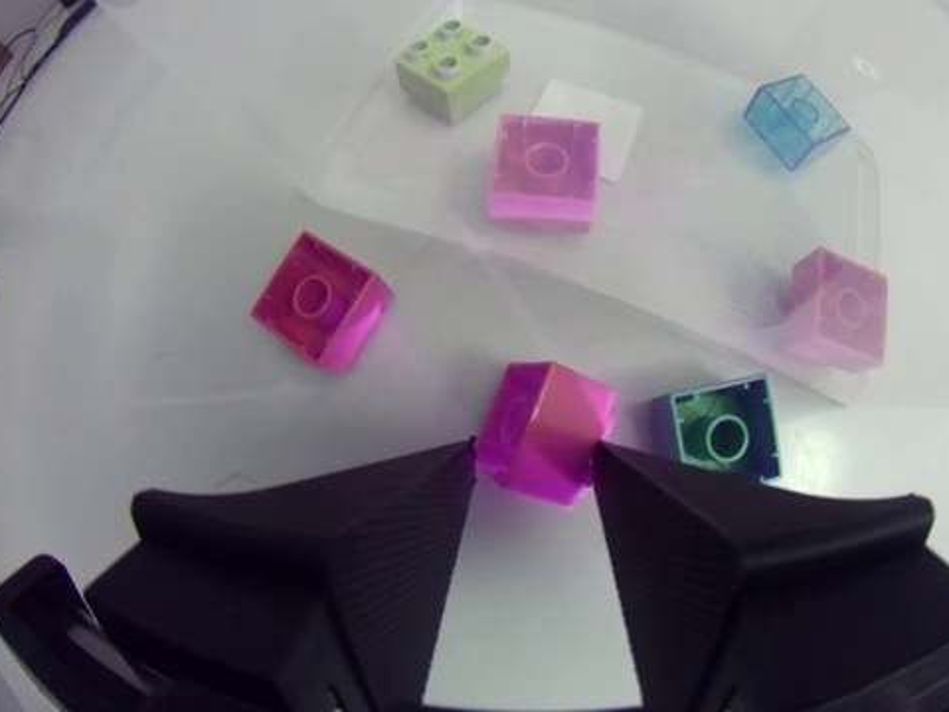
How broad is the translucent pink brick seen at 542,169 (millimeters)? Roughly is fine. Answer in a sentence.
I'd put it at 32 mm.
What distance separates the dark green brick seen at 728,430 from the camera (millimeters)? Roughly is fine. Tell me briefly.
Approximately 118 mm.
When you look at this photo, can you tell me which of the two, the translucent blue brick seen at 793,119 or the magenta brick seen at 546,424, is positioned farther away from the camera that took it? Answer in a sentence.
That's the translucent blue brick.
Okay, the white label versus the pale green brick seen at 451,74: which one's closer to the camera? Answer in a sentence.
The pale green brick is nearer.
